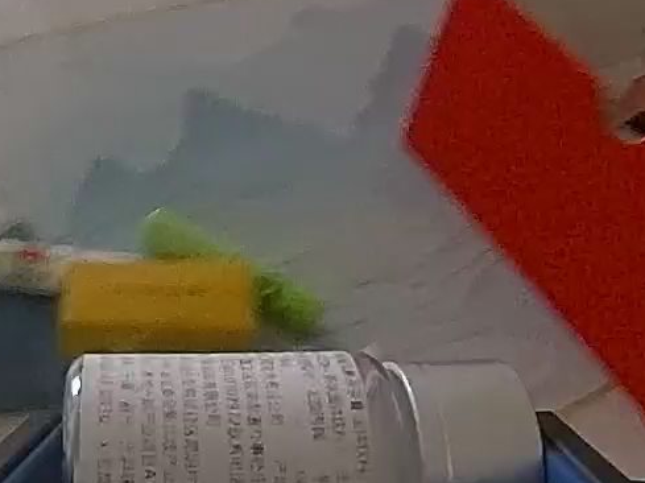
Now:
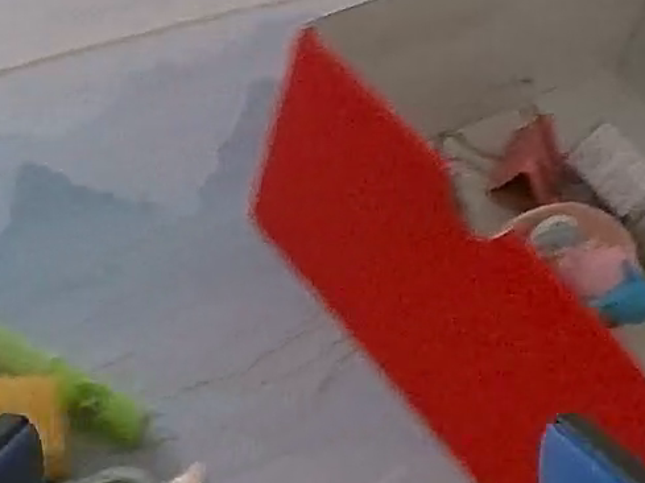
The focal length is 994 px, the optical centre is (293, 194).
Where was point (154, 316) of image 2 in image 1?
[322, 223]
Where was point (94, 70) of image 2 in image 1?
[250, 11]
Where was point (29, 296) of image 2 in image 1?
[206, 202]
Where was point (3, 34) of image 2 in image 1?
out of view
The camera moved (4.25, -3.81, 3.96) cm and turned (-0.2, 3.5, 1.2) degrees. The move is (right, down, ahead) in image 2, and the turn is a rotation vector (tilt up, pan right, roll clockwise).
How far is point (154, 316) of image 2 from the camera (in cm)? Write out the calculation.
Same point in image 1: (322, 223)
Lens distortion: small
With the camera's turn undone = (322, 223) rotated by (0.2, -3.5, -1.2) degrees = (262, 220)
Parallax in x = 262 - 154 = 108 px
Pixels from centre = 262 - 293 = -31 px
Depth = (focal length × move right - pixels from centre × move ahead) / parallax = (994 × 4.25 - (-31) × 3.96) / 108 = (4224.5 - (-122.76)) / 108 = 4347.26 / 108 = 40.3 cm
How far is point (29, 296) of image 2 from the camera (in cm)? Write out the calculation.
Same point in image 1: (206, 202)
Lens distortion: too large to triangulate
Estimated depth ≈ 39.2 cm
